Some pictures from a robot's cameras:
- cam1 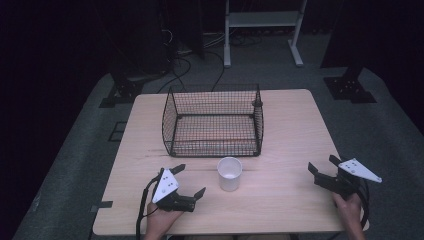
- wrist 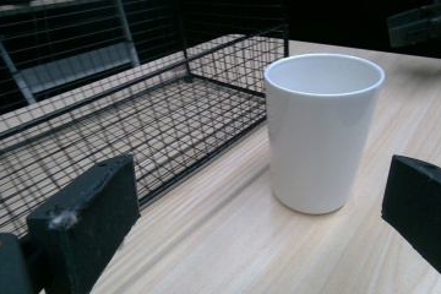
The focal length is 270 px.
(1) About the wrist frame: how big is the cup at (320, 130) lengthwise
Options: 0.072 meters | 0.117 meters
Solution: 0.117 meters
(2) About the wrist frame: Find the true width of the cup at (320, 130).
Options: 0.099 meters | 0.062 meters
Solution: 0.062 meters
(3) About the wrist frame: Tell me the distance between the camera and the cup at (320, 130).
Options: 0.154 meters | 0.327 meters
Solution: 0.154 meters
